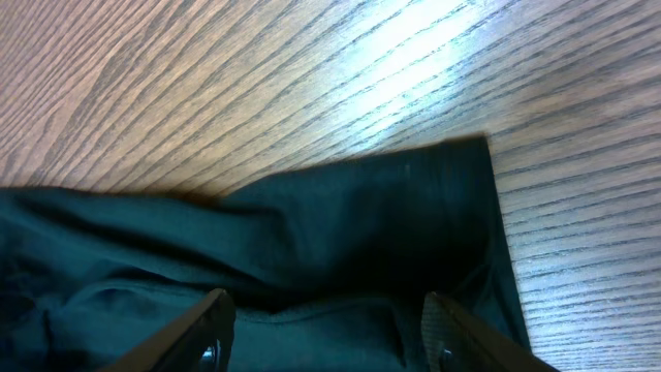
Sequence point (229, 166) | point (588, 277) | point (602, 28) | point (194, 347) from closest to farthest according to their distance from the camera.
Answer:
point (194, 347)
point (602, 28)
point (588, 277)
point (229, 166)

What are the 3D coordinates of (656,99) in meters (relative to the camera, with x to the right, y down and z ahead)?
(0.114, -0.029, 0.115)

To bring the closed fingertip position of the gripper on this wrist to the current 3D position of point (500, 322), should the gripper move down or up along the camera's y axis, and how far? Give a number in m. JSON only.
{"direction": "down", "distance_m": 0.031}

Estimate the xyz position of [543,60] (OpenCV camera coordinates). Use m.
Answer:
(0.080, -0.046, 0.123)

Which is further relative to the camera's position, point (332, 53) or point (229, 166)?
point (229, 166)

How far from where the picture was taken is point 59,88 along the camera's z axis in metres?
0.23

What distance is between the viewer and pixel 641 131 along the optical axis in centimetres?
11.9

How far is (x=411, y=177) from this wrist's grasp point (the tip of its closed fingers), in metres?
0.08

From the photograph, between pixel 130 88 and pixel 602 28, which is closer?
pixel 602 28

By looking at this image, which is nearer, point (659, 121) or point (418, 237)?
point (659, 121)

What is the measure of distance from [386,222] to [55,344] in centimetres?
37.0

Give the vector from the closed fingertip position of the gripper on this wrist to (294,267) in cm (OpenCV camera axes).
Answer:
(-1.9, 1.3, 10.0)

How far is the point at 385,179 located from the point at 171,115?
132 millimetres

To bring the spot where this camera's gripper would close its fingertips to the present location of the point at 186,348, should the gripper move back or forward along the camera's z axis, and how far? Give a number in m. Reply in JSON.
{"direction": "back", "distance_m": 0.030}

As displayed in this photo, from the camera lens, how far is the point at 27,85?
0.789ft

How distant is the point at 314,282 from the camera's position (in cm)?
19.4

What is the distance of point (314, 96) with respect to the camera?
0.16 metres

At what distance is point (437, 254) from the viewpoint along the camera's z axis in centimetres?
16.1

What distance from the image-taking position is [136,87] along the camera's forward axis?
0.663 ft

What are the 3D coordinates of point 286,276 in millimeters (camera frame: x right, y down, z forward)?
(-24, 54, 198)

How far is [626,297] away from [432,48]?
13.1 centimetres

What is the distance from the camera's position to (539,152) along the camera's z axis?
13.3cm

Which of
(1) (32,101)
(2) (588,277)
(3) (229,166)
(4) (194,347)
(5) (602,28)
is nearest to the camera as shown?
(4) (194,347)

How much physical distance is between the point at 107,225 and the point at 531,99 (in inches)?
10.68

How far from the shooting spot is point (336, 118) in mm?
161

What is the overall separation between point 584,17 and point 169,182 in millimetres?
224

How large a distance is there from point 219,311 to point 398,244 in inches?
4.09
